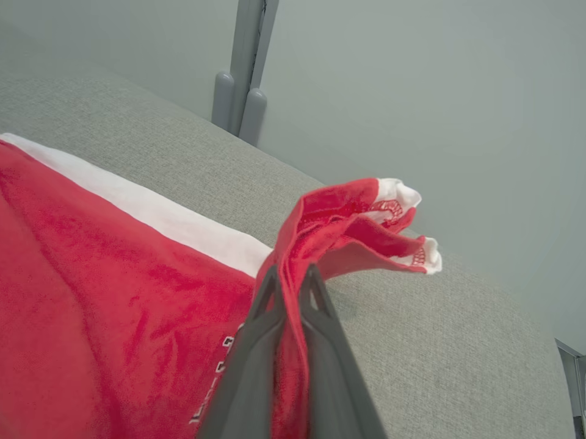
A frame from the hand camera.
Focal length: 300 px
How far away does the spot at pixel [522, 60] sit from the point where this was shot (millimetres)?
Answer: That's 407 millimetres.
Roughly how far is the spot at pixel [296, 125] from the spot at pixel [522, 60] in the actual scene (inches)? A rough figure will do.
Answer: 14 inches or so.
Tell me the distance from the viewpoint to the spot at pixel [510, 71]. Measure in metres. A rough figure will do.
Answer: The depth is 0.42 metres.
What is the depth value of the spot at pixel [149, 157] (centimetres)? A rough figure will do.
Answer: Roughly 26 centimetres from the viewpoint.
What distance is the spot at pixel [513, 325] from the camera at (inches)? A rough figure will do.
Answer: Roughly 11 inches.
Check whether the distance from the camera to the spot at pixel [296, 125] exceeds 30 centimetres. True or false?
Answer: true
